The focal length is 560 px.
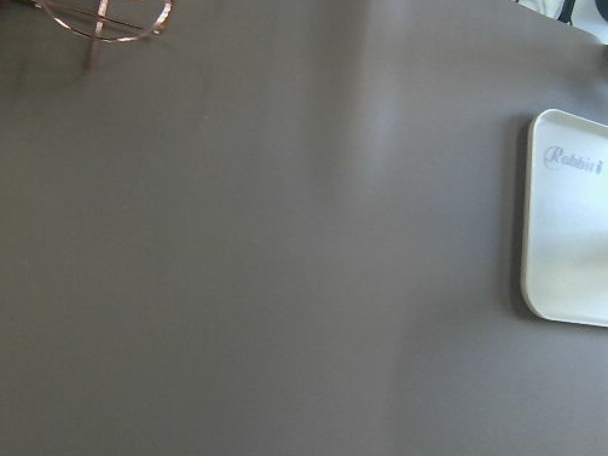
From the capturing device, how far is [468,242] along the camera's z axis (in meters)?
0.54

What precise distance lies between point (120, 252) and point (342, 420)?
0.22 m

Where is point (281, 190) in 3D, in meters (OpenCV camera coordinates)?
(-0.019, -0.031, 0.467)

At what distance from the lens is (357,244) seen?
49.0cm

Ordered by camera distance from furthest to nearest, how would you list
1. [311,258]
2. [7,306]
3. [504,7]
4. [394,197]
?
[504,7] → [394,197] → [311,258] → [7,306]

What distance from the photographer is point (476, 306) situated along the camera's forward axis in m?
0.53

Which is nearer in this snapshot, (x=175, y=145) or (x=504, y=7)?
(x=175, y=145)

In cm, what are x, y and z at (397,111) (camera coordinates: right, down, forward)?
(8.7, -10.9, 52.3)

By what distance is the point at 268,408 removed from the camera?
17.44 inches

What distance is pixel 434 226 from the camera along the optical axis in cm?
52.5

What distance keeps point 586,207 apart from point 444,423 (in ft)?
0.94

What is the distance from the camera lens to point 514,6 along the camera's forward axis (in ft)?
1.96

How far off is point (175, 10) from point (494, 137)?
13.02 inches

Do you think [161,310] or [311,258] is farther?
[311,258]

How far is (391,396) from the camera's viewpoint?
487mm

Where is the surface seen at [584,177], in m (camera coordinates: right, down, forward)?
(0.308, -0.056, 0.610)

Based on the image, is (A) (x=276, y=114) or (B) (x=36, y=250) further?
(A) (x=276, y=114)

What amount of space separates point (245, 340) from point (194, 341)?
0.04 metres

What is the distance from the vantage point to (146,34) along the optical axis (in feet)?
1.44

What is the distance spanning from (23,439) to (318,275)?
0.786 ft

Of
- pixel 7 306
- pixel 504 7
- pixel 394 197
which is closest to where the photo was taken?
pixel 7 306

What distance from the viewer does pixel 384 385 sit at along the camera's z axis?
0.48 m

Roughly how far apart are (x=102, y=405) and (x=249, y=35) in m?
0.31
